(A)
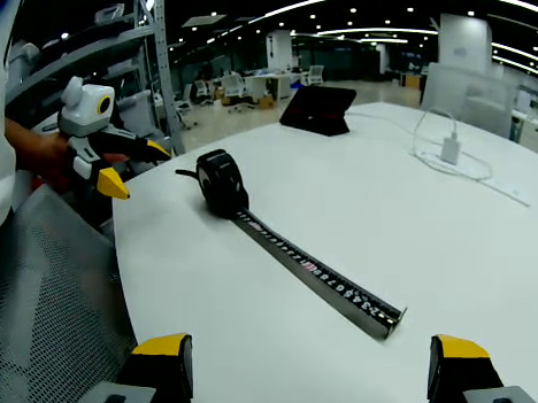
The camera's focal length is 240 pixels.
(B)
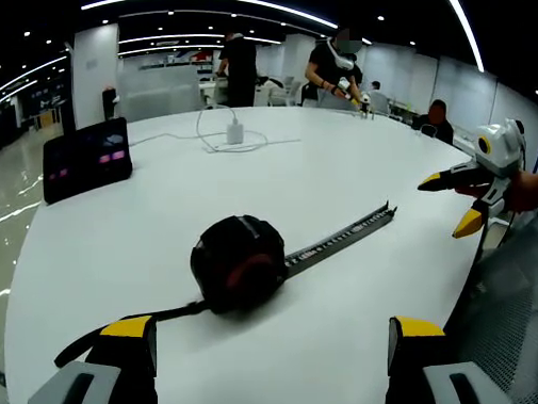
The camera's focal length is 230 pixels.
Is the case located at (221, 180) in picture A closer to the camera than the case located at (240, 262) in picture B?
no
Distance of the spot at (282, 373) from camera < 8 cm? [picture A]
no
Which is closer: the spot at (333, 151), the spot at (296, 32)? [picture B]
spot at (333, 151)
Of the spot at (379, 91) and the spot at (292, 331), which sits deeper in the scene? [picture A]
spot at (379, 91)
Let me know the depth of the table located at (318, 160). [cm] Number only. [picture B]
55.9
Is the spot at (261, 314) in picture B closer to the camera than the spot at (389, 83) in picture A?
yes
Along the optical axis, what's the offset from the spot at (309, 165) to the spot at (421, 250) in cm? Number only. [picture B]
-23.1
